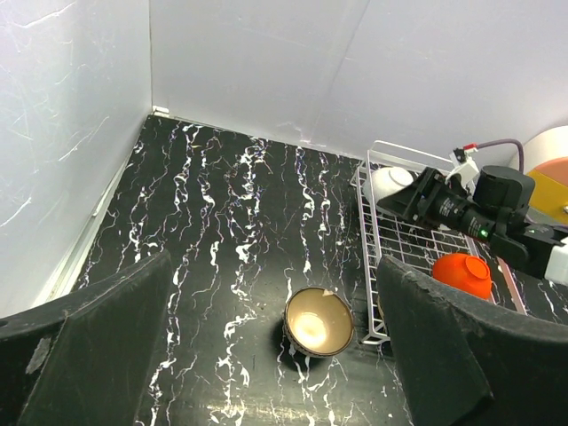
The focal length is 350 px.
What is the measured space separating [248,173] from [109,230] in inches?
12.31

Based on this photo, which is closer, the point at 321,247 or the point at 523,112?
the point at 321,247

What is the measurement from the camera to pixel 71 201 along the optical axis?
1.867 ft

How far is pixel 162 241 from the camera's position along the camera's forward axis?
62.2 centimetres

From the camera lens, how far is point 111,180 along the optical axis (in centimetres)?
68.4

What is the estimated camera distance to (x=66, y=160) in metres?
0.523

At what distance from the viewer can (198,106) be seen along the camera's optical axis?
84.2 centimetres

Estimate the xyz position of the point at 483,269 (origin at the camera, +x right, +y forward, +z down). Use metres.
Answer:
(0.377, 0.632, 0.098)

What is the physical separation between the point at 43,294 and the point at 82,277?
0.192 ft

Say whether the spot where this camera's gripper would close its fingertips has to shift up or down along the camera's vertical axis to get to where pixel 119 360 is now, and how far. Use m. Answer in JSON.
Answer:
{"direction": "down", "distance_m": 0.023}

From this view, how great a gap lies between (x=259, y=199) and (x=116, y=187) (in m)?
0.283

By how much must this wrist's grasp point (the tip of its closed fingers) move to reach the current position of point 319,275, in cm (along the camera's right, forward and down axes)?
(8.0, 51.1, 9.5)

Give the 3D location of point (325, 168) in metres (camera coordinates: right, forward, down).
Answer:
(0.118, 0.863, -0.118)

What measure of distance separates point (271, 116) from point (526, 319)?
0.823 m

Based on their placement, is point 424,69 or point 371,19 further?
point 424,69

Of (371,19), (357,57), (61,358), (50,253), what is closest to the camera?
(61,358)

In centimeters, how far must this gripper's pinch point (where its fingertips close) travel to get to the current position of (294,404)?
44.2

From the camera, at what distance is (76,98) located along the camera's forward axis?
0.509 metres

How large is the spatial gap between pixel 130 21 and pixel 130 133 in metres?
0.226

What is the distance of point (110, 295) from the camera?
0.314 ft

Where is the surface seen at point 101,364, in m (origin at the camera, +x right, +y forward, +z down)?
(-0.046, 0.091, 0.039)

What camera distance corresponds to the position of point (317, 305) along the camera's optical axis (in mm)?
579

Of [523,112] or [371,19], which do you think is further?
[523,112]

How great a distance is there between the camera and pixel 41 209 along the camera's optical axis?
49.0cm

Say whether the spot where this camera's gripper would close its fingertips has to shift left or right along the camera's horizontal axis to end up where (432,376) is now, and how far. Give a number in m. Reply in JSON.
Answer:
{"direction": "right", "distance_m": 0.045}

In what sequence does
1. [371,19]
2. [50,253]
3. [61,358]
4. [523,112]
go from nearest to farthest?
1. [61,358]
2. [50,253]
3. [371,19]
4. [523,112]

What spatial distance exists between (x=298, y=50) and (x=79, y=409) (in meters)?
0.773
